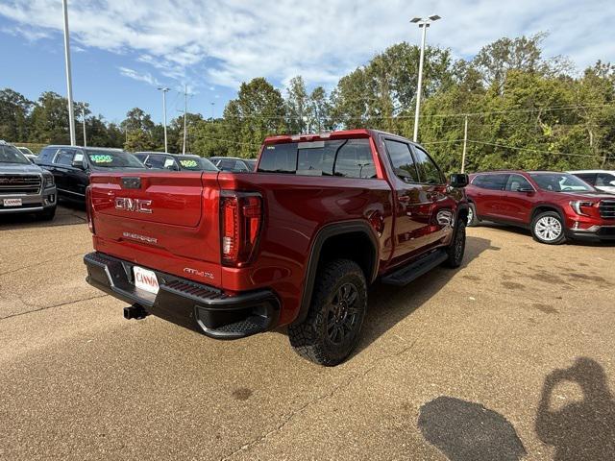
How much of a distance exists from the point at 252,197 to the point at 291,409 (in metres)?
1.39

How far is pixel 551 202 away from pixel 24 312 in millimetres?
9531

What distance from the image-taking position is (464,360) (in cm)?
301

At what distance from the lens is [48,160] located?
10.2m

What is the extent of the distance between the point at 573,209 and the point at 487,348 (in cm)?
630

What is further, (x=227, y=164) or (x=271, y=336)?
(x=227, y=164)

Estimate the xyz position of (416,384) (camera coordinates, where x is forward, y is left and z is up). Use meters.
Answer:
(2.66, -0.79, -1.12)

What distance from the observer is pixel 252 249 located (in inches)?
81.0

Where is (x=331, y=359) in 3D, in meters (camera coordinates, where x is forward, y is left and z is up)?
(2.77, -0.18, -0.98)

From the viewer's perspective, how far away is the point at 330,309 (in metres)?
2.71

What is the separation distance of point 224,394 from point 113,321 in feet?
5.45

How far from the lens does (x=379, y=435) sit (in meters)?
2.15

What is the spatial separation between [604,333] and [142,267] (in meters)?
4.27

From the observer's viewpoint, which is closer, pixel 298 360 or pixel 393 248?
pixel 298 360

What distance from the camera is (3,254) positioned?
5426mm

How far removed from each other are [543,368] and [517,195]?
7181 millimetres

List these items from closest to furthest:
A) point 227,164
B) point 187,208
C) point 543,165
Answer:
point 187,208
point 227,164
point 543,165

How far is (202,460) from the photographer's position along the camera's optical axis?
6.35 ft

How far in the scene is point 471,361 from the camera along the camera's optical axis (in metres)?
2.99

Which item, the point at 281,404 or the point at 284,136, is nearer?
the point at 281,404

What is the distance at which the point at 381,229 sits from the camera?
3.21m

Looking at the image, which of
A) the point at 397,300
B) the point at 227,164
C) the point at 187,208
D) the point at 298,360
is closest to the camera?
the point at 187,208

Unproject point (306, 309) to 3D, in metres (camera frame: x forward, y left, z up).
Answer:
(2.45, 0.01, -0.53)
